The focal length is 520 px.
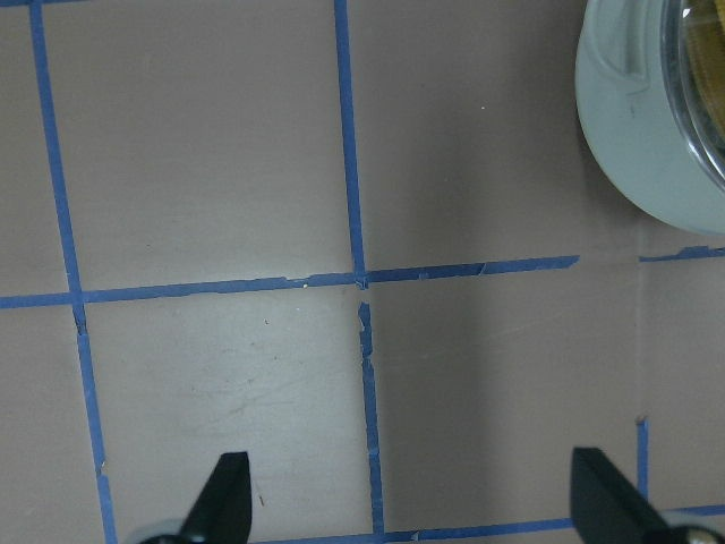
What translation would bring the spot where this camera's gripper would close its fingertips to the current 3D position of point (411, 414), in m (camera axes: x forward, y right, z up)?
(0.301, 0.027, -0.068)

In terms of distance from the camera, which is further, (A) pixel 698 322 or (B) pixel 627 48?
(A) pixel 698 322

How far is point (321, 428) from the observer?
46.2cm

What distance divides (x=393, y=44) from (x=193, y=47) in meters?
0.159

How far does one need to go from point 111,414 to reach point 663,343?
0.485m

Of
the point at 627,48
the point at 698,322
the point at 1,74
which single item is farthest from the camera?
the point at 698,322

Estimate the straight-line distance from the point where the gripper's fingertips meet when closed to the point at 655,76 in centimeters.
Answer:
26.9

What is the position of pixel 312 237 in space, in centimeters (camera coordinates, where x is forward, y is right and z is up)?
(43.8, -4.6, 2.8)

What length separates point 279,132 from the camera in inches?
16.78

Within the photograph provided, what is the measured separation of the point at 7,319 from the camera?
444mm

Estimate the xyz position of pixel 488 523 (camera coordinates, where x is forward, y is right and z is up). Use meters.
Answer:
(0.476, 0.110, -0.229)

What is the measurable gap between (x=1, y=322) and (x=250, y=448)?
23.8cm

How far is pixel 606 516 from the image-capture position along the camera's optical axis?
123 mm

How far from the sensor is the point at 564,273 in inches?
17.54

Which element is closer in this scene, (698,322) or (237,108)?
(237,108)

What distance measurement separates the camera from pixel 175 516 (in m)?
0.471

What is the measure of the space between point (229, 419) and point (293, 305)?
0.118 metres

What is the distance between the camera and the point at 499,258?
44.3cm

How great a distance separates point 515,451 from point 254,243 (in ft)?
0.964

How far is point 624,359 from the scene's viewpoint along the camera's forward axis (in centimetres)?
45.6

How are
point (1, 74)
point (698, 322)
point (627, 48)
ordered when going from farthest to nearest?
point (698, 322) → point (1, 74) → point (627, 48)

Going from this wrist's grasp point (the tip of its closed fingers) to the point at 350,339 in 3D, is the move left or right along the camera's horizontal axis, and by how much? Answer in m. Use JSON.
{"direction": "left", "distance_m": 0.026}

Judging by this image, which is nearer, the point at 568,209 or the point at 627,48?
the point at 627,48

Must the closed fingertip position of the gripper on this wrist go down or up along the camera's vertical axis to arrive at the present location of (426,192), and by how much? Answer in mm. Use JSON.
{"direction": "up", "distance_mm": 124}

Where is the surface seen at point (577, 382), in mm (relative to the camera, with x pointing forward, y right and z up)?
(459, 184, -98)

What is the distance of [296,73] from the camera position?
42.0 cm

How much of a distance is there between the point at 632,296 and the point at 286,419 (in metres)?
0.318
